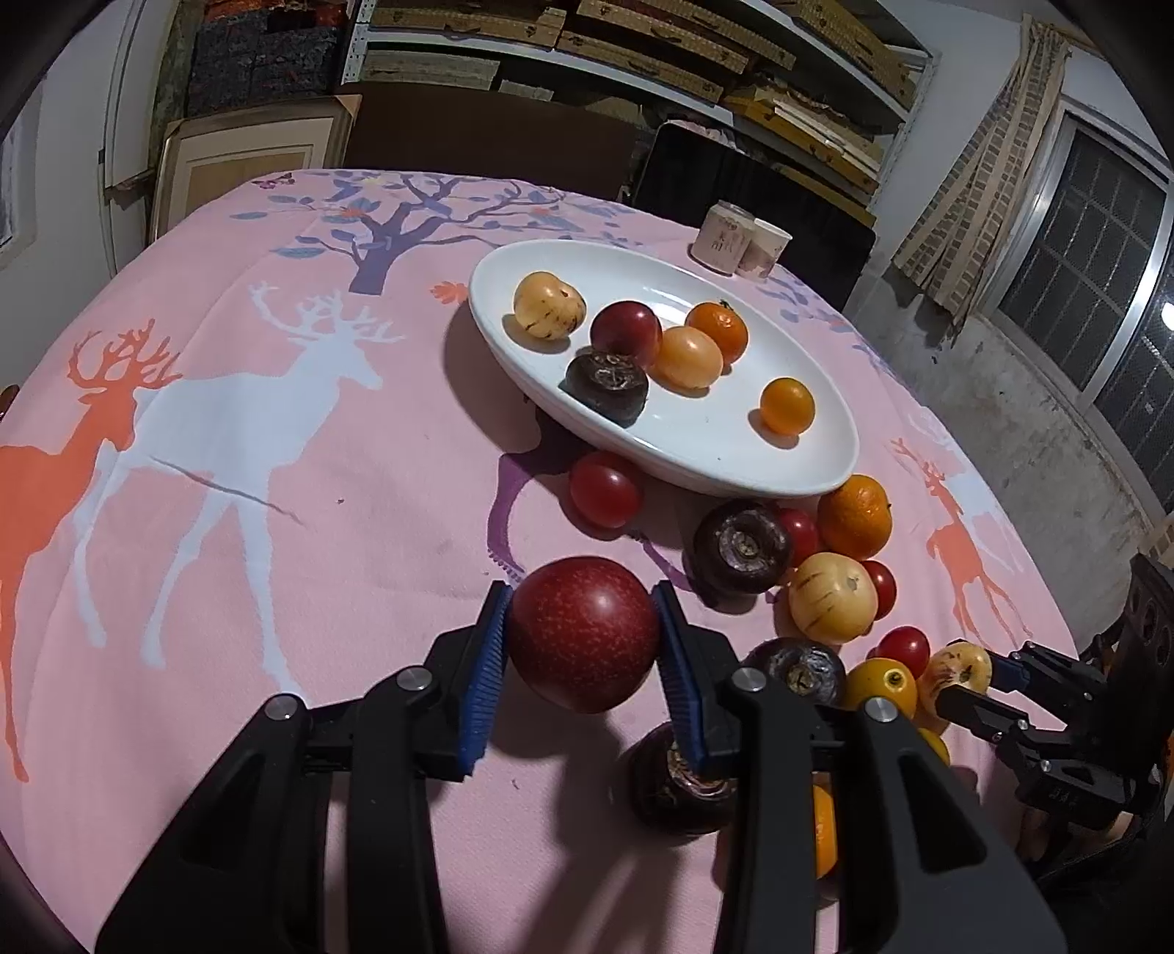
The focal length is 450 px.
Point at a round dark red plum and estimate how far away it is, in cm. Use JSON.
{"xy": [584, 633], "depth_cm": 9.3}
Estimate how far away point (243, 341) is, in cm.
17.8
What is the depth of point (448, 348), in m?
0.231
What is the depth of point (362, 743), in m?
0.058
